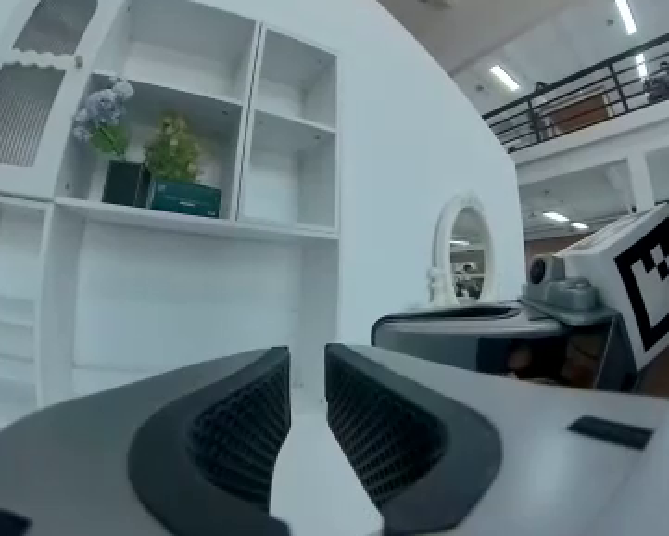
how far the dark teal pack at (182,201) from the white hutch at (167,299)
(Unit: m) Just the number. 0.335
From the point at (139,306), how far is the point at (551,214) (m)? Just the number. 6.877
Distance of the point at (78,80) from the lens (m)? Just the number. 0.377
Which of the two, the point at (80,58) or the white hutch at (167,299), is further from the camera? white hutch at (167,299)
